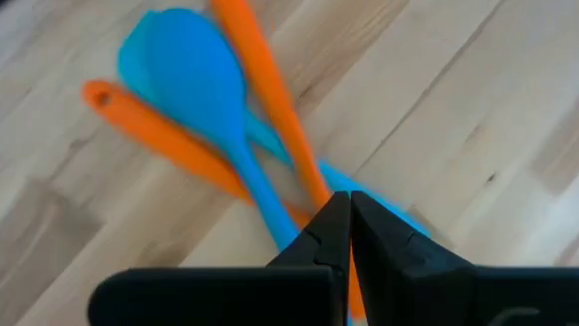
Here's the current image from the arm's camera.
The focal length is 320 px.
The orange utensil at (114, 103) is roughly 1.7 centimetres across.
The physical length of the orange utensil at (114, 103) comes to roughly 9.4 centimetres.
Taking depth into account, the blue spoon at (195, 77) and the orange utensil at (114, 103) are 4.0 centimetres apart.
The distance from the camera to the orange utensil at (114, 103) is 15.3 centimetres.
